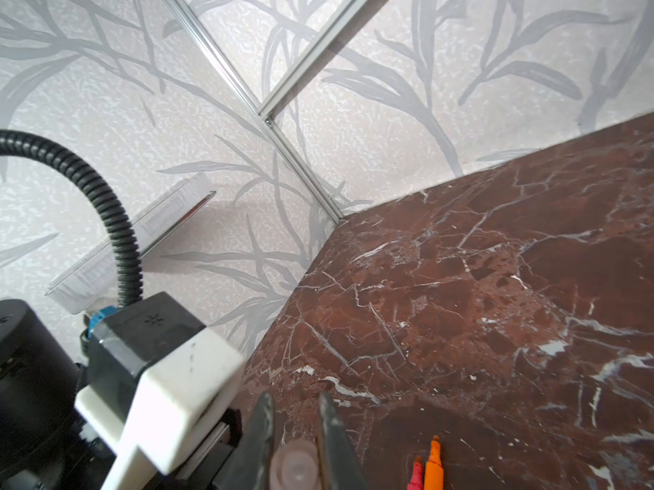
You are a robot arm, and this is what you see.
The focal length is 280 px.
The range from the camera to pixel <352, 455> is 6 cm.
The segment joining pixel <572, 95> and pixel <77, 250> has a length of 93 cm.
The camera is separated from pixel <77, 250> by 50 cm.
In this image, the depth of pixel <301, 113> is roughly 76 cm.
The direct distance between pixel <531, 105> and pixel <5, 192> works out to 97 cm.
